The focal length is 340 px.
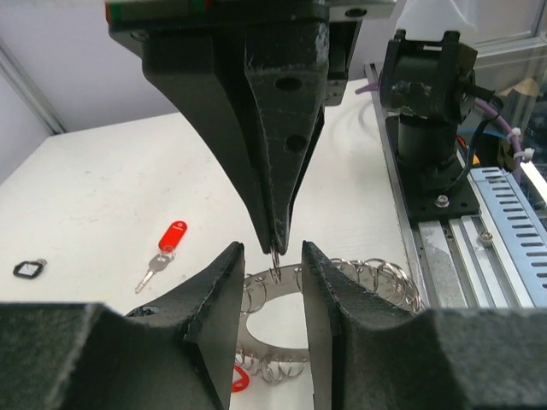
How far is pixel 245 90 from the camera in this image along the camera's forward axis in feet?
0.36

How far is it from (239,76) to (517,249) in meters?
0.32

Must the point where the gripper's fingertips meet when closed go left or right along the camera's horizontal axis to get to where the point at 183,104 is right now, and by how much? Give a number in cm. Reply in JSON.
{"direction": "left", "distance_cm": 2.9}

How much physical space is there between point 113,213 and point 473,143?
0.48m

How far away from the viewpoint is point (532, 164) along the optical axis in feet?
1.22

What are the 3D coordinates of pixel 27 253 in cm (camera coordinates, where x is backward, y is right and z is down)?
(-46.6, -34.6, 6.3)

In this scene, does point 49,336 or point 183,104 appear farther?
point 183,104

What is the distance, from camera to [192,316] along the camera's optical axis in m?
0.07

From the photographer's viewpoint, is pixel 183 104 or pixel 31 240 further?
pixel 31 240

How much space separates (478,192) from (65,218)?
560 mm

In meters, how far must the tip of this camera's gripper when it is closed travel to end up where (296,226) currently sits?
0.24

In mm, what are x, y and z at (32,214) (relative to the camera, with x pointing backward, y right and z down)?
(-534, -390, 10)

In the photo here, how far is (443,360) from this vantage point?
3.2 centimetres

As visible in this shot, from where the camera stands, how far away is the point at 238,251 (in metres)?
0.13

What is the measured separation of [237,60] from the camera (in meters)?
0.10

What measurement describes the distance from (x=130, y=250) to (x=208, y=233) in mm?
103

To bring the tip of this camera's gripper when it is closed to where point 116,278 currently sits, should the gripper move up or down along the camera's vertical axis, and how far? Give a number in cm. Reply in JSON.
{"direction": "down", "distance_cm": 6.5}

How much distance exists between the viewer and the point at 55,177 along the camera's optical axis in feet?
1.98

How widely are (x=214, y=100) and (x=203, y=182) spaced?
1.285 ft

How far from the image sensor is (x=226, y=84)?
0.331ft

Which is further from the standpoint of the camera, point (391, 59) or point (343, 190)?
point (343, 190)

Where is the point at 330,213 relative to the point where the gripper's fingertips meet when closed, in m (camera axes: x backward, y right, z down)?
(-0.240, 0.065, -0.012)

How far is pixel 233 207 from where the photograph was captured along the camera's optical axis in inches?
17.07

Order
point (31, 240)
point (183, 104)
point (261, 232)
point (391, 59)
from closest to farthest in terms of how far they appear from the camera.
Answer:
point (183, 104) < point (261, 232) < point (391, 59) < point (31, 240)

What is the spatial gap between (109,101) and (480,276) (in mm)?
765

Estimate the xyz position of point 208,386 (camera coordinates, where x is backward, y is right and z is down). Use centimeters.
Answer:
(-7.2, -1.4, 3.9)

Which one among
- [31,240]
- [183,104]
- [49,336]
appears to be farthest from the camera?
[31,240]
